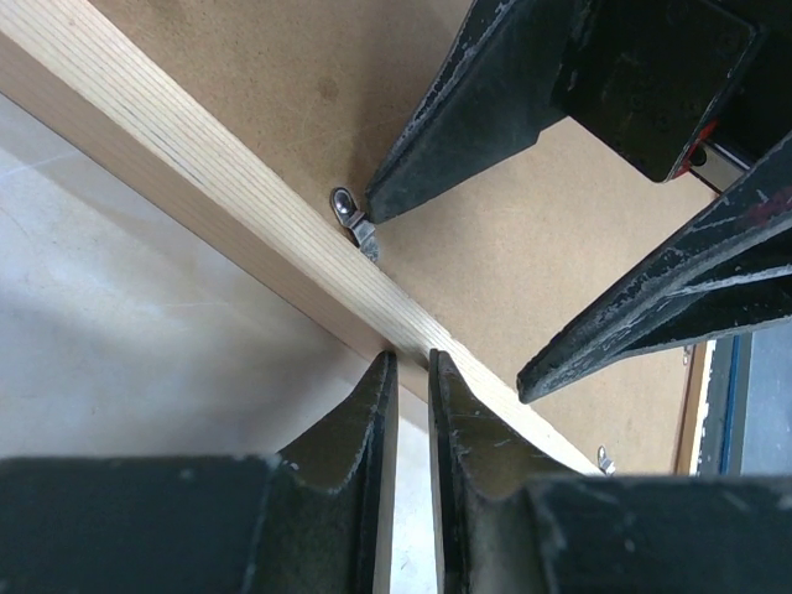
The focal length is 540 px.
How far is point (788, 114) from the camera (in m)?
0.130
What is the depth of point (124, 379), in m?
0.109
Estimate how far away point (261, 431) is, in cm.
13.2
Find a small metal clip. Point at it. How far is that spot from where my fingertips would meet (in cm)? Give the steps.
Where the fingertips would meet: pixel (412, 366), depth ≈ 14.9 cm
Small metal clip: pixel (350, 215), depth ≈ 14.2 cm
Forward = object depth - fingertip depth = 14.2 - 14.9 = -0.7 cm
Right of the fingertips ≈ -1.6 cm
Down from the fingertips ≈ -4.1 cm
Distance = √(forward² + right² + down²) = √((-0.7)² + (-1.6)² + (-4.1)²) = 4.5 cm
